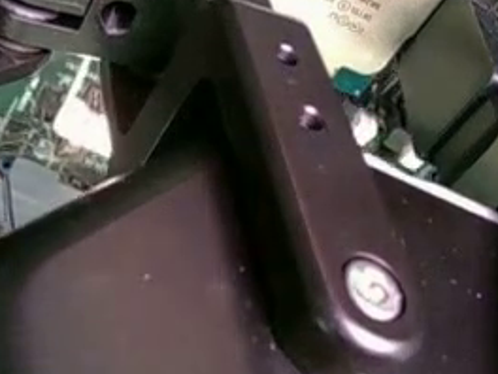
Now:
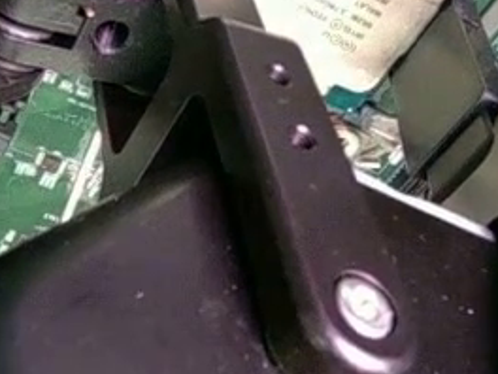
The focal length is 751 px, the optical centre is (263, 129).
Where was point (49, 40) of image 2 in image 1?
moved
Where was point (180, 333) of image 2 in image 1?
on the gripper
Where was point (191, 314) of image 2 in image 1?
on the gripper
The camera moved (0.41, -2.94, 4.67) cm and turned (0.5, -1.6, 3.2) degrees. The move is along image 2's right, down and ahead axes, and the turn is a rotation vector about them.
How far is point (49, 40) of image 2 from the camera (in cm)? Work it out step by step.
In image 1: it moved, so can't triangulate
Depth ≈ 11.7 cm
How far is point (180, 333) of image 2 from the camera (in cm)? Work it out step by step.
In image 1: it moves with the camera, so can't triangulate
Depth ≈ 6.9 cm
